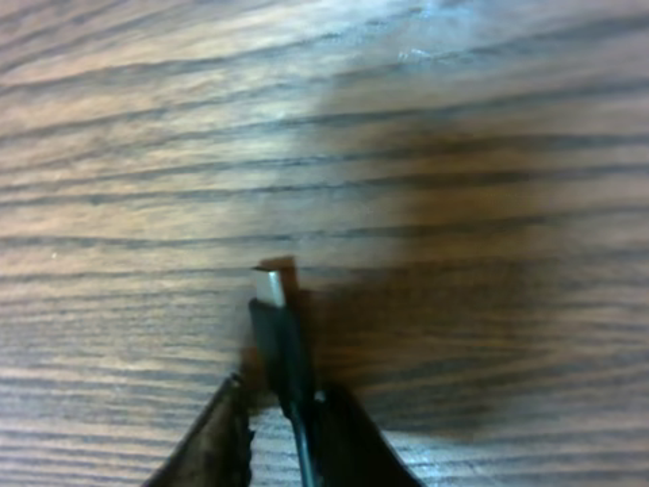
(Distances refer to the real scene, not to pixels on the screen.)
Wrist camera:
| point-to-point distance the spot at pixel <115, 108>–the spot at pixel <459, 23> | 0.068 metres |
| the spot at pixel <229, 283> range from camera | 0.095 metres |
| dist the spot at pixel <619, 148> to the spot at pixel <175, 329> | 0.095 metres |
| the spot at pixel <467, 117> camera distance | 0.080 metres |
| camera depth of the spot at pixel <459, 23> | 0.076 metres |
